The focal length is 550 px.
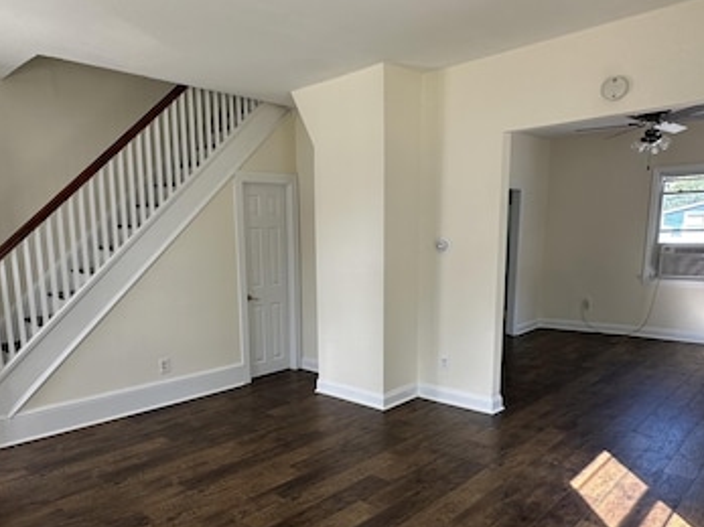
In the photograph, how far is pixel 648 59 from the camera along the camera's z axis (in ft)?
11.5

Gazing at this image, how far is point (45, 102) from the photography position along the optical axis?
4.73 metres

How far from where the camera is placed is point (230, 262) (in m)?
4.94

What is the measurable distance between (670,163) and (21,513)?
7328mm

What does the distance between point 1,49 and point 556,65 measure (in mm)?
3616

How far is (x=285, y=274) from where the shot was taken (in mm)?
5530

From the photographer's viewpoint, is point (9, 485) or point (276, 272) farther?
point (276, 272)

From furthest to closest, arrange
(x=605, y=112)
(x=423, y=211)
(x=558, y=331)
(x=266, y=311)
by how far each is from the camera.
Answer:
(x=558, y=331)
(x=266, y=311)
(x=423, y=211)
(x=605, y=112)

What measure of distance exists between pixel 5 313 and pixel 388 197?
2881 millimetres

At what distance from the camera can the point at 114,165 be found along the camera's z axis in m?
4.23

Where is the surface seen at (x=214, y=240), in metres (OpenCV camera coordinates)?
(-1.24, -0.18, 4.80)

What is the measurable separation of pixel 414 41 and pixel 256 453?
2841 mm

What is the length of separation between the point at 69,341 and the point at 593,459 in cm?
369

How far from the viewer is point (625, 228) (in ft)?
23.9

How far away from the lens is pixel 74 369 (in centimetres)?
389

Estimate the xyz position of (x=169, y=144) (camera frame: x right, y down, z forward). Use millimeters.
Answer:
(-1536, -954, 4588)

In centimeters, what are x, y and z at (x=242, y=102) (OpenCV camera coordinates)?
(-102, -142, 510)

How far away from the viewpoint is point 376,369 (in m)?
4.38

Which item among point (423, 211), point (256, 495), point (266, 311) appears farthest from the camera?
point (266, 311)

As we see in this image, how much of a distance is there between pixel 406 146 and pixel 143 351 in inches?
104

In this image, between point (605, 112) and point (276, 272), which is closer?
point (605, 112)

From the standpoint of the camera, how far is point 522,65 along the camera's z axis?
4027 mm
